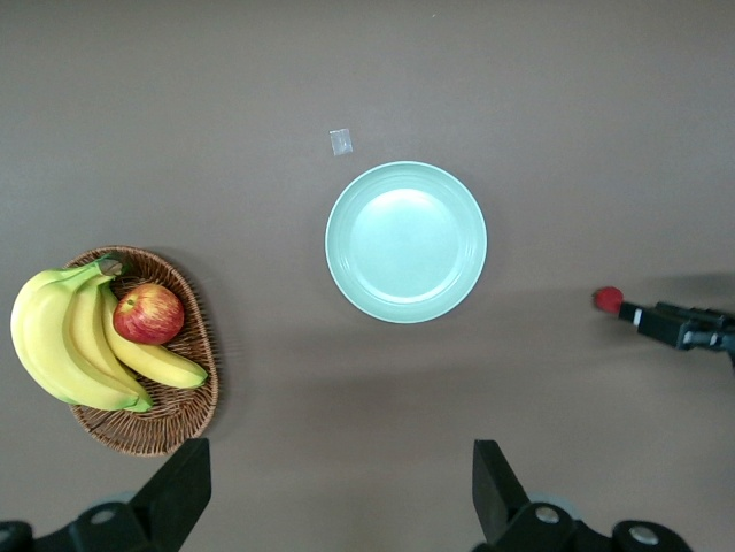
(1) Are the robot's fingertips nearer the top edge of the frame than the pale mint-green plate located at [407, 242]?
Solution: No
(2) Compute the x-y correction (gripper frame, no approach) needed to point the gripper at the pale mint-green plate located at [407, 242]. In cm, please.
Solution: Right: 5.5 cm, then up: 7.6 cm
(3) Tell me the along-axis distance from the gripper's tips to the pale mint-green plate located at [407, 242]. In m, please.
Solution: 0.407 m
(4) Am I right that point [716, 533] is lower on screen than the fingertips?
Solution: Yes
